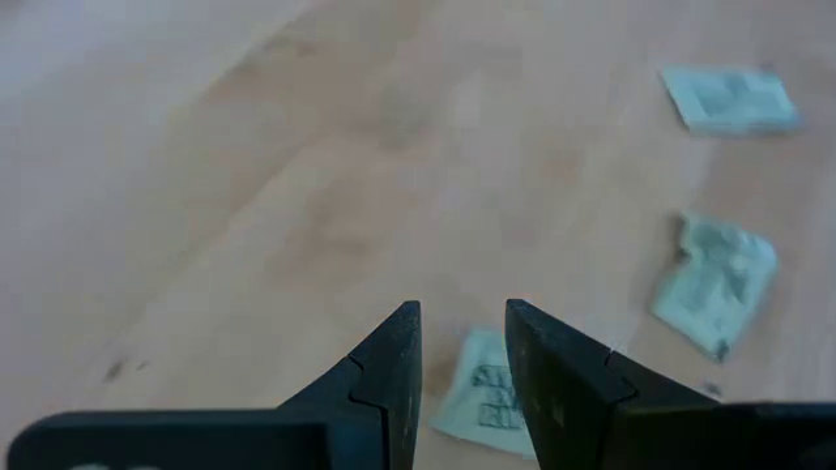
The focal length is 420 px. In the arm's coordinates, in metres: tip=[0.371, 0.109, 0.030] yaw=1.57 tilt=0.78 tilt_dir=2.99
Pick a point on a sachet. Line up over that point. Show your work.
Sachet: at (486, 405)
Going straight down, the gripper lands at: (436, 338)
Offset right in the picture: about 0.016 m
Offset up in the picture: about -0.020 m
Picture right, in the arm's axes = (cos(yaw), sin(yaw)) = (cos(1.57), sin(1.57)) = (0.001, 1.000)
Picture up, in the arm's axes = (-sin(yaw), cos(yaw)) = (-1.000, 0.001)
Move = offset right * picture right + offset up * picture up = 0.016 * (0.001, 1.000) + (-0.020) * (-1.000, 0.001) = (0.020, 0.016) m
Goal = tip + move = (0.371, 0.109) + (0.020, 0.016) = (0.391, 0.125) m
Distance to move = sqrt(0.020^2 + 0.016^2) = 0.026 m
Lined up before moving (within 0.02 m)? 0.026 >= 0.02, so no
